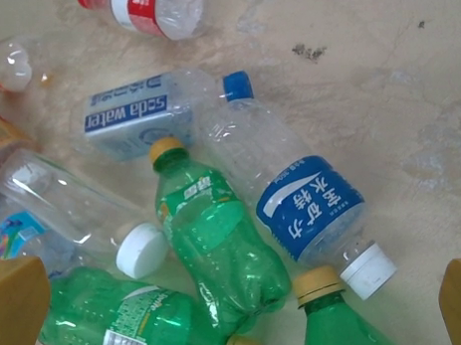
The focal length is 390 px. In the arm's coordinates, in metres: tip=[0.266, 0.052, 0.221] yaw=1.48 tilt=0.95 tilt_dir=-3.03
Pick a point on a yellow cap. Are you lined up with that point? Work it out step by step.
Yellow cap: pixel (321, 280)
Where the gripper would land if lowered straight down: (320, 307)
Gap right in the image ≈ 0.002 m
Gap up in the image ≈ 0.015 m
Image right, in the arm's axes = (cos(yaw), sin(yaw)) = (cos(1.48), sin(1.48)) = (0.091, 0.996)
Image up, in the arm's axes = (-sin(yaw), cos(yaw)) = (-0.996, 0.091)
Move = gap right · image right + gap up · image up = 0.002 · (0.091, 0.996) + 0.015 · (-0.996, 0.091) = (-0.015, 0.003) m
New position = tip + move = (0.266, 0.052) + (-0.015, 0.003) = (0.251, 0.055) m
Distance to move = √((-0.015)² + 0.003²) = 0.015 m
Lined up (within 0.02 m)? 0.015 < 0.02, so yes
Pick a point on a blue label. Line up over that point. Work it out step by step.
Blue label: pixel (308, 196)
Where the gripper would land if lowered straight down: (320, 307)
Gap right in the image ≈ 0.000 m
Gap up in the image ≈ 0.063 m
Image right, in the arm's axes = (cos(yaw), sin(yaw)) = (cos(1.48), sin(1.48)) = (0.091, 0.996)
Image up, in the arm's axes = (-sin(yaw), cos(yaw)) = (-0.996, 0.091)
Move = gap right · image right + gap up · image up = 0.000 · (0.091, 0.996) + 0.063 · (-0.996, 0.091) = (-0.063, 0.006) m
New position = tip + move = (0.266, 0.052) + (-0.063, 0.006) = (0.203, 0.058) m
Distance to move = √((-0.063)² + 0.006²) = 0.063 m
Lined up already (within 0.02 m)? 0.063 ≥ 0.02, so no
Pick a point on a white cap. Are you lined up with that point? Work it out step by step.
White cap: pixel (372, 268)
Where the gripper would land if lowered straight down: (320, 307)
Gap right in the image ≈ 0.033 m
Gap up in the image ≈ 0.020 m
Image right, in the arm's axes = (cos(yaw), sin(yaw)) = (cos(1.48), sin(1.48)) = (0.091, 0.996)
Image up, in the arm's axes = (-sin(yaw), cos(yaw)) = (-0.996, 0.091)
Move = gap right · image right + gap up · image up = 0.033 · (0.091, 0.996) + 0.020 · (-0.996, 0.091) = (-0.017, 0.035) m
New position = tip + move = (0.266, 0.052) + (-0.017, 0.035) = (0.249, 0.087) m
Distance to move = √((-0.017)² + 0.035²) = 0.039 m
Lined up (within 0.02 m)? 0.039 ≥ 0.02, so no
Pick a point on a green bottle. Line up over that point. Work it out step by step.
Green bottle: pixel (241, 278)
Where the gripper would land if lowered straight down: (320, 307)
Gap right in the image ≈ -0.047 m
Gap up in the image ≈ 0.017 m
Image right, in the arm's axes = (cos(yaw), sin(yaw)) = (cos(1.48), sin(1.48)) = (0.091, 0.996)
Image up, in the arm's axes = (-sin(yaw), cos(yaw)) = (-0.996, 0.091)
Move = gap right · image right + gap up · image up = -0.047 · (0.091, 0.996) + 0.017 · (-0.996, 0.091) = (-0.021, -0.045) m
New position = tip + move = (0.266, 0.052) + (-0.021, -0.045) = (0.245, 0.007) m
Distance to move = √((-0.021)² + (-0.045)²) = 0.050 m
Lined up already (within 0.02 m)? 0.050 ≥ 0.02, so no
